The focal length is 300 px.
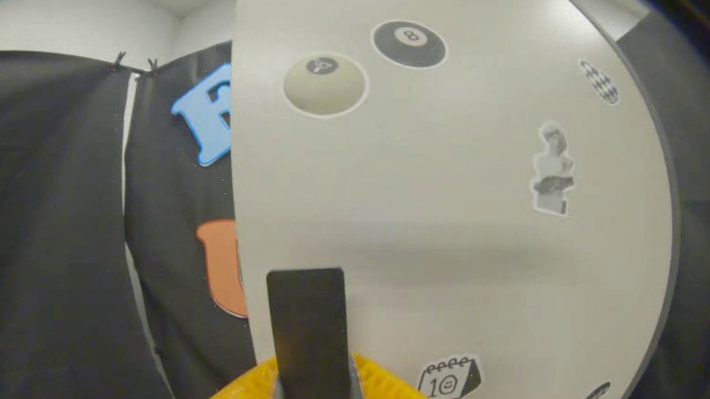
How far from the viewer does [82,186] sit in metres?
0.689

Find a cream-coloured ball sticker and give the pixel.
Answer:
(324, 84)

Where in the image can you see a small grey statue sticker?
(553,170)

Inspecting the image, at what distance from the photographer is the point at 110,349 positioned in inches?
24.20

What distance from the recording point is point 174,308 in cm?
83.1

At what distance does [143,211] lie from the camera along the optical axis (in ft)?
2.859

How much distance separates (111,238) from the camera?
0.769m

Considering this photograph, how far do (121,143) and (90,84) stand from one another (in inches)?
13.65

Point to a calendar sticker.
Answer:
(450, 379)

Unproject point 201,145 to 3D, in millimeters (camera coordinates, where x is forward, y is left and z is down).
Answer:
(881, 496, -223)

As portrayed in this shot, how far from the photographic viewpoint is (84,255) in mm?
650

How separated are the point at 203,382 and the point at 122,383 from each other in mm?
330

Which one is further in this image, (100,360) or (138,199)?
(138,199)

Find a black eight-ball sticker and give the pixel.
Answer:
(409, 43)

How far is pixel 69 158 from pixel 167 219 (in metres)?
0.473

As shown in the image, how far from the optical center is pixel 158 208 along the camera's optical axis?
0.872 meters

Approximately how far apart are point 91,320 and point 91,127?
0.800 meters

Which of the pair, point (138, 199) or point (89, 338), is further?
point (138, 199)

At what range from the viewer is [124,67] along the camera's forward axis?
2.808 ft

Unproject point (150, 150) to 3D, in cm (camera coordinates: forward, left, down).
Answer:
(90.8, 74.3, -24.5)
